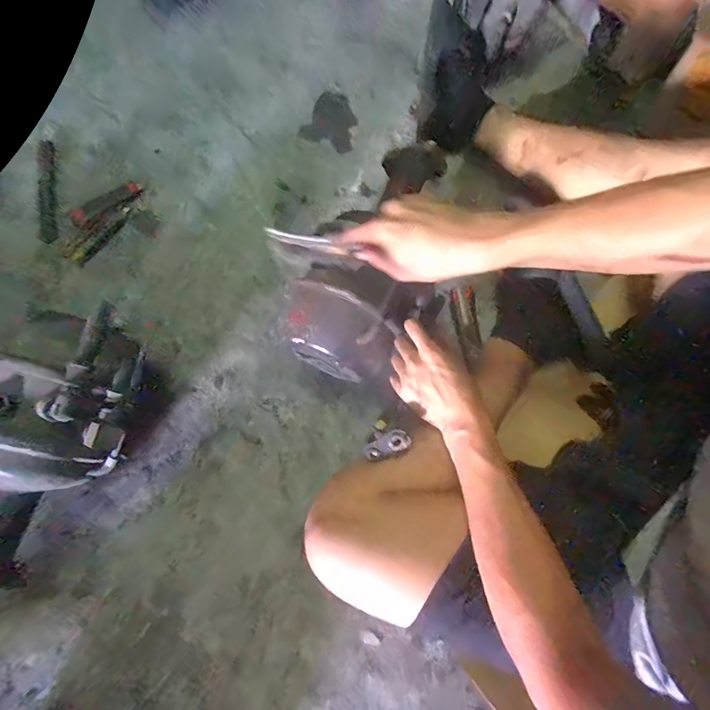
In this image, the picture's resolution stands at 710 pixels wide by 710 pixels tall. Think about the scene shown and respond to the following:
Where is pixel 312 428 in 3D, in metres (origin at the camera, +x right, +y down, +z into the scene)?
(-0.068, 0.117, 0.613)

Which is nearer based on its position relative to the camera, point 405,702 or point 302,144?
point 405,702

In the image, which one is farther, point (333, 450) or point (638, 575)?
point (333, 450)

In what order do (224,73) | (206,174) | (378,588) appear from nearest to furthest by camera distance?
(378,588)
(206,174)
(224,73)

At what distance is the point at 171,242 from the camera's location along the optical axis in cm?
71.6

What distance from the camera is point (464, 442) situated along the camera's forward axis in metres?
0.431

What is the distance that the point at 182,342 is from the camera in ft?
2.150

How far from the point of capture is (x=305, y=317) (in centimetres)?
48.9

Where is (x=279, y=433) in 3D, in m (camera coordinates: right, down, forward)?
(-0.120, 0.125, 0.608)

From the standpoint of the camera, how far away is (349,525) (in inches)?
16.65

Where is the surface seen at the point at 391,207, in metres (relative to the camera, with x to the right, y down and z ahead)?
(0.037, -0.149, 0.387)

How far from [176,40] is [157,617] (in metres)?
1.178

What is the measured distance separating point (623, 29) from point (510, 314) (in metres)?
0.644

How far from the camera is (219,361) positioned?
2.109 feet

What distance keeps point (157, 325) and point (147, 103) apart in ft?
1.714

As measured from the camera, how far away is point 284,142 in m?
0.763

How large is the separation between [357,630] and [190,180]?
81.4cm

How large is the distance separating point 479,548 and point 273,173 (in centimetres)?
71.1

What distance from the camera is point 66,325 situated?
47.8 centimetres

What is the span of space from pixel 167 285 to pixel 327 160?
38.9 centimetres

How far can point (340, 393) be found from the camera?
0.630 metres

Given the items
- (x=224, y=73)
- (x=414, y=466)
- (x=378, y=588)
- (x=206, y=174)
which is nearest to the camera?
(x=378, y=588)

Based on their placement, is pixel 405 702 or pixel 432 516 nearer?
pixel 432 516
